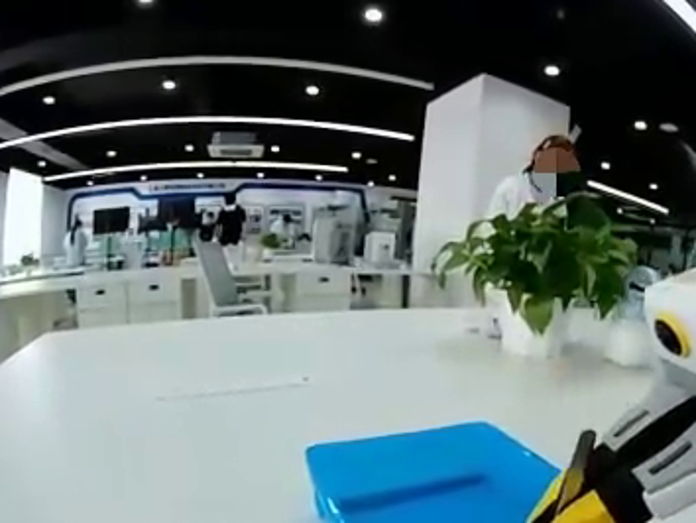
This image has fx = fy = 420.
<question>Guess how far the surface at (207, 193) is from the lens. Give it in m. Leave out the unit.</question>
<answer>5.183</answer>
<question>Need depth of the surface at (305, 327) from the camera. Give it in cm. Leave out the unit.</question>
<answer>99.2</answer>
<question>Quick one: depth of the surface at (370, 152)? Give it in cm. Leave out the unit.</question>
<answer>512.4</answer>
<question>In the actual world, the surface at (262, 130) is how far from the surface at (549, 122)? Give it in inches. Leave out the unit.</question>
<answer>135.9</answer>
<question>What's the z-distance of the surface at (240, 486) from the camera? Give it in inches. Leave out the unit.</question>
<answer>12.8</answer>
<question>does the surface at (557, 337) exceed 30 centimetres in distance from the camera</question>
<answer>yes</answer>
